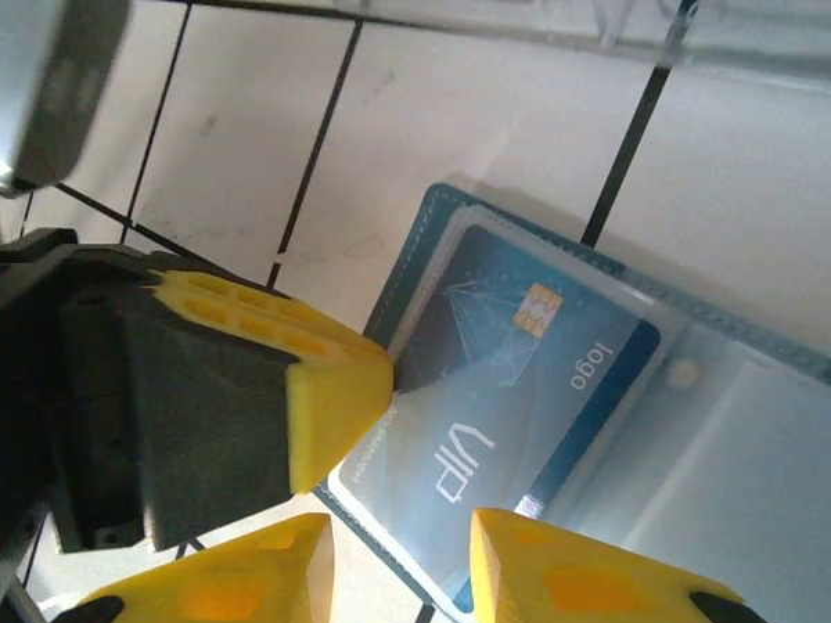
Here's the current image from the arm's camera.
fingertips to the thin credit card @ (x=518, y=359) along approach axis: 50 mm.
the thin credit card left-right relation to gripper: Right.
